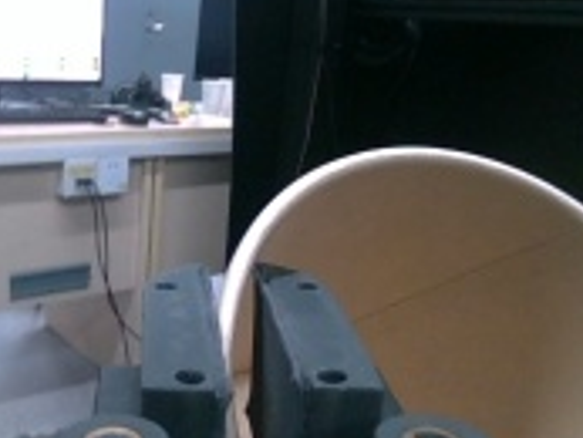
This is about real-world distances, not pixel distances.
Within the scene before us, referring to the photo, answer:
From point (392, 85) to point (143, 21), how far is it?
3845 millimetres

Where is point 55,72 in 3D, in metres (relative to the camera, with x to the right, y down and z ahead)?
(-0.636, -0.397, 1.929)

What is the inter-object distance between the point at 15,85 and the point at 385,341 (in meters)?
1.89

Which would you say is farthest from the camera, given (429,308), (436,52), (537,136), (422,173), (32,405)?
(32,405)

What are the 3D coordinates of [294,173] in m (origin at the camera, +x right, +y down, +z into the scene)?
(-0.001, -0.098, 1.652)

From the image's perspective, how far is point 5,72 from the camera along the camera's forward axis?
1840mm

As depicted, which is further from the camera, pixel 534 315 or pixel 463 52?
pixel 463 52

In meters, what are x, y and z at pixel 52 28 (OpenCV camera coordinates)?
(-0.631, -0.503, 1.894)

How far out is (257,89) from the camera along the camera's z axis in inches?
63.20

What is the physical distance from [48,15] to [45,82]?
17.2cm

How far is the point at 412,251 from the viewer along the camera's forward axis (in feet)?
0.57

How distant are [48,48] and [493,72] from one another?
3.631 ft

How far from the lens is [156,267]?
1874 mm

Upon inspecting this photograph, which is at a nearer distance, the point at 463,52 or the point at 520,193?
the point at 520,193

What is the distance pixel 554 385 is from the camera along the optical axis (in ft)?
0.55

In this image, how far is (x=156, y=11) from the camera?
203.89 inches

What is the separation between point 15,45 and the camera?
183.7cm

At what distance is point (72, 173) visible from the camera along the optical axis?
163.6 cm

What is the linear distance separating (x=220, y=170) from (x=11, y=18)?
0.66 meters

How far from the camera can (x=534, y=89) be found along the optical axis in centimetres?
143.3

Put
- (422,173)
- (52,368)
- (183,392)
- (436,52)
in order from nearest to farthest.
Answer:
(183,392) → (422,173) → (436,52) → (52,368)

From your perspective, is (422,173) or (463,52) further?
(463,52)

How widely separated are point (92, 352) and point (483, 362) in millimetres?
2025
